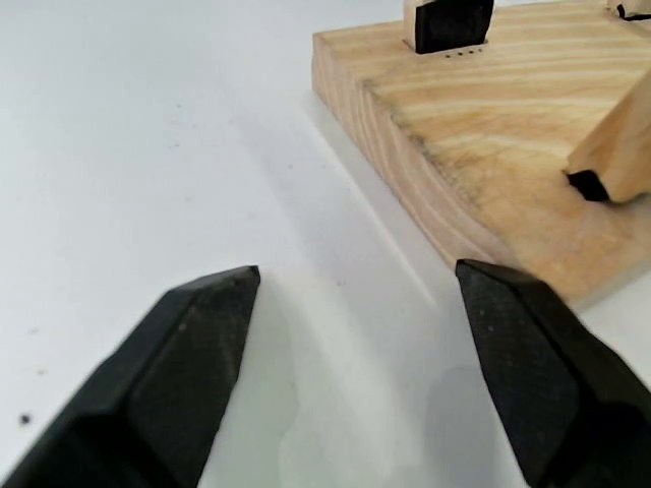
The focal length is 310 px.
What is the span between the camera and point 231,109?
14.8 centimetres

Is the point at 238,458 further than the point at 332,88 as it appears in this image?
No

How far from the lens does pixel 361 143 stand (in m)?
0.14

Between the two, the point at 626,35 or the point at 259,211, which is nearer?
the point at 259,211

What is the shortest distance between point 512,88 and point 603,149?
5.8 cm

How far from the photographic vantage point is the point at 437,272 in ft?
0.36

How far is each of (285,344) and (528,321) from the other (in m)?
0.06

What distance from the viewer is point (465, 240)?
101 millimetres

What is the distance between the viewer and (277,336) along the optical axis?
94 millimetres

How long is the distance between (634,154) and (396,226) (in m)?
0.07

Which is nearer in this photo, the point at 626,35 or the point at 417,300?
the point at 417,300

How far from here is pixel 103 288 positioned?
0.10 metres

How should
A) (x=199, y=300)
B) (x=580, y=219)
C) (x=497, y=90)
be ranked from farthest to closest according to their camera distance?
(x=497, y=90), (x=580, y=219), (x=199, y=300)

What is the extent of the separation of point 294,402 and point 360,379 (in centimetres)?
2.0

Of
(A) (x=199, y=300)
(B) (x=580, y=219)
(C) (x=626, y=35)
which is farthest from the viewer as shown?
(C) (x=626, y=35)

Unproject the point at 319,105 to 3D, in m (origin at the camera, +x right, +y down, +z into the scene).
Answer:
(-0.012, -0.078, 0.156)

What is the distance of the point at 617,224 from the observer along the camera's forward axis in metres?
0.10

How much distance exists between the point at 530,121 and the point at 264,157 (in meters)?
0.11

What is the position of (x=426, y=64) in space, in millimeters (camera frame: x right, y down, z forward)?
(38, -90, 142)

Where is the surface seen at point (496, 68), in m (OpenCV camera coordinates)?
(0.071, -0.089, 0.144)

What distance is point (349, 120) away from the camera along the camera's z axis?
0.14 metres

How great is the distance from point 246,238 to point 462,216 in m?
0.07

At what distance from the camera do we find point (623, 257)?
9.0 cm
